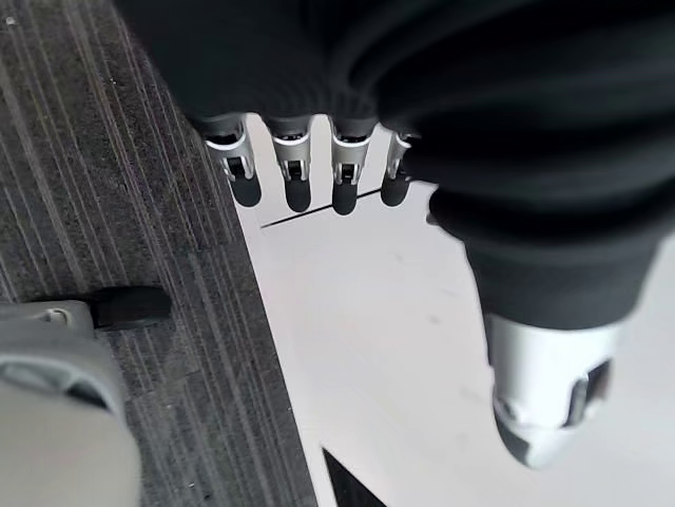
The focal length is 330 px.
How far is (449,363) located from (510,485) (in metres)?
0.096

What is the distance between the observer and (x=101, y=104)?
534 mm

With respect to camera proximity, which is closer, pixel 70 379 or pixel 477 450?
pixel 70 379

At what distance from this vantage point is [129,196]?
0.557 metres

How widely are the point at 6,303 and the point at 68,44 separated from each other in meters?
0.406

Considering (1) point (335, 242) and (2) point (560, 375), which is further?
(1) point (335, 242)

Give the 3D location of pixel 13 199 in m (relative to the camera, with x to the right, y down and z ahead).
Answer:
(-0.487, -0.109, 0.479)

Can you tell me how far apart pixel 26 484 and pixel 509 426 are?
20.9 cm

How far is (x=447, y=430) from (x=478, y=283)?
27.4 cm

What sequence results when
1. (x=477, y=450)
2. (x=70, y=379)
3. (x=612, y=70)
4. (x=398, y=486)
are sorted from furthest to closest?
(x=398, y=486), (x=477, y=450), (x=70, y=379), (x=612, y=70)

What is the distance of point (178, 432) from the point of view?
1.959 ft

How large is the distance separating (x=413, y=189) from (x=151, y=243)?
0.513 meters

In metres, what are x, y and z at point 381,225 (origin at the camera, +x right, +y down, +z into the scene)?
(0.031, -0.042, 0.288)

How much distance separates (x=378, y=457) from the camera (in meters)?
0.434

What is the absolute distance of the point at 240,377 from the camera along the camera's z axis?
656 millimetres

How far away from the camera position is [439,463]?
1.052ft

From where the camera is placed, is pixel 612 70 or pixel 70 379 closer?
pixel 612 70

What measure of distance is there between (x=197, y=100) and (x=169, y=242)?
57.9cm

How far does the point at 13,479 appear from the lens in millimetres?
147

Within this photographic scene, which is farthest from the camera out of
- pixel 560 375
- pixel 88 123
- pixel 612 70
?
pixel 88 123

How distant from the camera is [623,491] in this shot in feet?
0.587

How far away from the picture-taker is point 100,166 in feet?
1.756

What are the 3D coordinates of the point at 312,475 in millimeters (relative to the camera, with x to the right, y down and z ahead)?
(-74, 450, 739)
